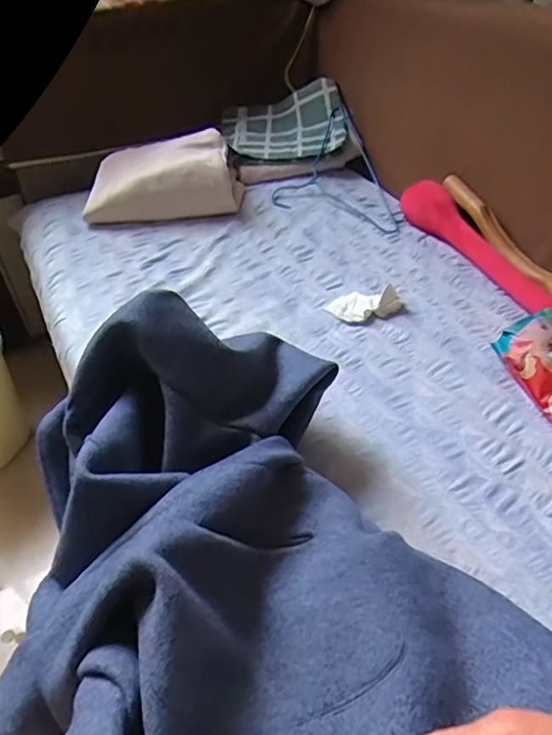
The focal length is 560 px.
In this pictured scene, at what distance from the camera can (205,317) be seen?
860 mm

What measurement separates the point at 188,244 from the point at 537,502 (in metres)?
0.730

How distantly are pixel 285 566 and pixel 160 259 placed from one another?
0.691 m

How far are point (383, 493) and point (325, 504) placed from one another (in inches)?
4.69

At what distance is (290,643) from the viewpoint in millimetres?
401

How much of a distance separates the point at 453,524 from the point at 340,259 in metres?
0.543

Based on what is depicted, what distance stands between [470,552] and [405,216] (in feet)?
2.201

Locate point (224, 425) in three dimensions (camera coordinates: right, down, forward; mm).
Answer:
(-50, 57, 541)

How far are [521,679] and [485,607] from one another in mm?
62

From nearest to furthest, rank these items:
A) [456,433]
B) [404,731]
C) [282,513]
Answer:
1. [404,731]
2. [282,513]
3. [456,433]

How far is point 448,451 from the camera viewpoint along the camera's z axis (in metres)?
0.628

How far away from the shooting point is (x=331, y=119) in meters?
1.188

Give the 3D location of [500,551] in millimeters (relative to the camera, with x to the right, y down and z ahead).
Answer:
(214, 175, 529)

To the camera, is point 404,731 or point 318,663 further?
point 318,663

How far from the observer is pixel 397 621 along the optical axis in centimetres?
39.3

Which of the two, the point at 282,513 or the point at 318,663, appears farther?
the point at 282,513

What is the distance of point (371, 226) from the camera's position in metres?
1.018

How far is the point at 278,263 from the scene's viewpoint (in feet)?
3.173

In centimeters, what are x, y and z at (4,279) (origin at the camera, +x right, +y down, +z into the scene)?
(-62.9, -20.4, 128.7)

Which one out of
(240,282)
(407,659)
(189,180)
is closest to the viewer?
(407,659)

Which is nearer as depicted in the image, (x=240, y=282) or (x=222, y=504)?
(x=222, y=504)

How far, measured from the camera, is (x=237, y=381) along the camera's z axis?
55.5 centimetres

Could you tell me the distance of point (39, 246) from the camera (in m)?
1.053
